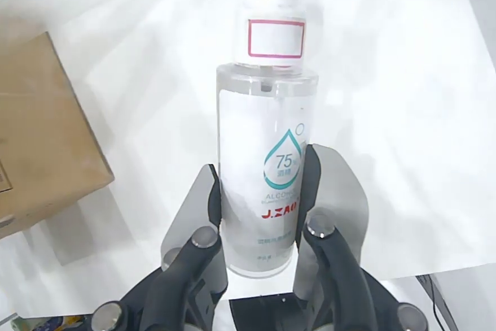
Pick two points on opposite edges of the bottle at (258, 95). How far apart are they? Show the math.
Real span ≈ 3.4 cm
Edge pixels: (217, 95), (315, 95)
Span in the image = 315 - 217 = 98 px
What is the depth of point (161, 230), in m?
0.334
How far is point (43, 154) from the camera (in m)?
0.286
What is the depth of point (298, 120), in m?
0.094
